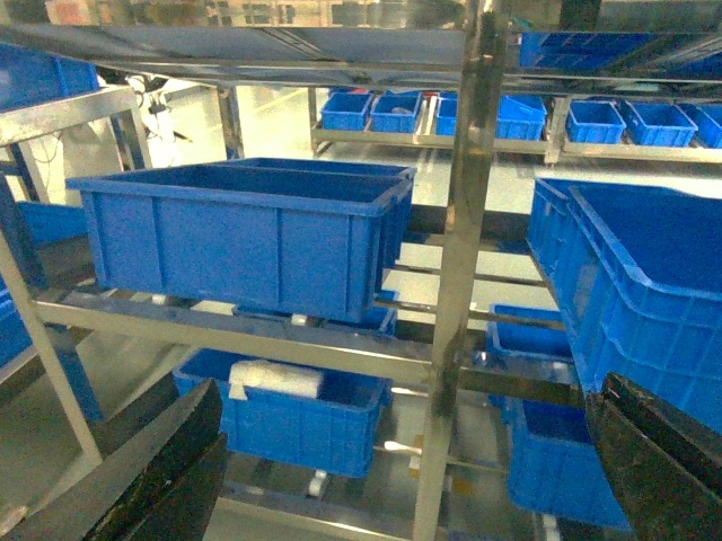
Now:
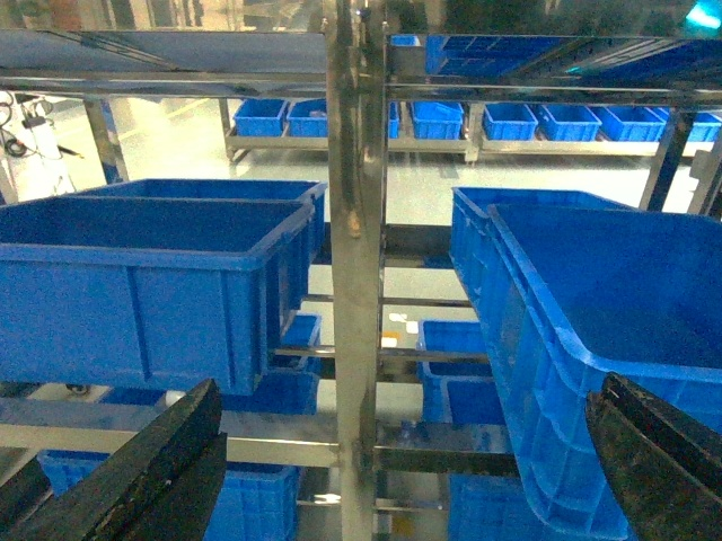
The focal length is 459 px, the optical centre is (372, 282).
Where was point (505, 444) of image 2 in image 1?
[572, 377]
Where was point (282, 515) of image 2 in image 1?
[363, 446]
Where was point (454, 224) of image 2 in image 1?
[533, 212]
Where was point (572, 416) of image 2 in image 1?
[632, 333]
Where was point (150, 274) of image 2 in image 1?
[294, 215]
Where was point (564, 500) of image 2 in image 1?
hidden
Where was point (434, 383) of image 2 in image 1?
[503, 356]
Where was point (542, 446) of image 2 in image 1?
[605, 367]
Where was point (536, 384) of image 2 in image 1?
[603, 319]
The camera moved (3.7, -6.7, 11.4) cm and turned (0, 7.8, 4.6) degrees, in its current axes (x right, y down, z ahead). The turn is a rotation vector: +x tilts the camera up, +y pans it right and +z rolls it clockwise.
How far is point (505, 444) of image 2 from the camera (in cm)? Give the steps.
Match in image 1: (572, 377)
Lens distortion: small
Corrected for the turn = (572, 377) rotated by (0, -7.8, -4.6) degrees = (508, 359)
Disparity in y = 359 - 444 = -85 px
Pixels from centre = 359 - 282 = 77 px
Depth = (focal length · move down - pixels from centre · move ahead) / disparity = (459 · (-6.7) - 77 · 11.4) / (-85) = (-3075.3 - 877.8) / (-85) = -3953.1 / (-85) = 46.5 cm
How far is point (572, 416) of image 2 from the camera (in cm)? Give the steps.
Match in image 1: (632, 333)
Lens distortion: small
Corrected for the turn = (632, 333) rotated by (0, -7.8, -4.6) degrees = (558, 312)
Disparity in y = 312 - 416 = -104 px
Pixels from centre = 312 - 282 = 30 px
Depth = (focal length · move down - pixels from centre · move ahead) / disparity = (459 · (-6.7) - 30 · 11.4) / (-104) = (-3075.3 - 342) / (-104) = -3417.3 / (-104) = 32.9 cm
